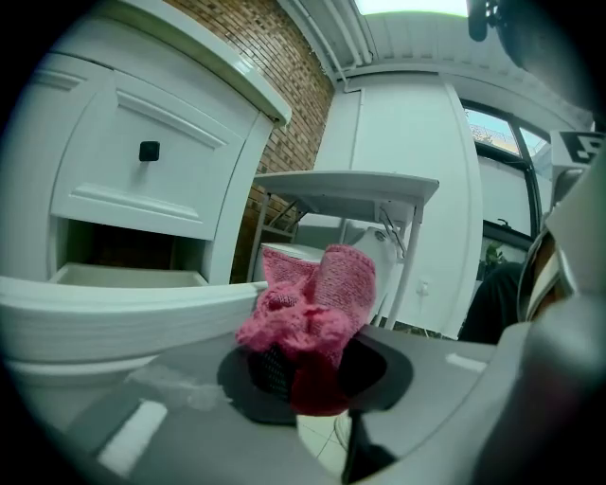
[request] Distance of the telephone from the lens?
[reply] I don't see the telephone anywhere in the frame.
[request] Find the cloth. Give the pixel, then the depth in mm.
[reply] 311,301, 76 millimetres
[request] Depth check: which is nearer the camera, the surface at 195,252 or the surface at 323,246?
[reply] the surface at 195,252
